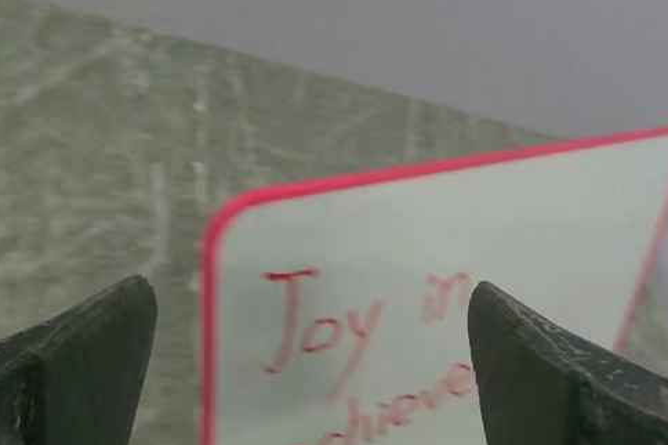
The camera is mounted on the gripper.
By how much, and which way, is the whiteboard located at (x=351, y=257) off to the side of the gripper, in centimeters? right: 1.3
If the gripper moves 22 cm in the direction it points, is it still short of the whiteboard, or not? nope
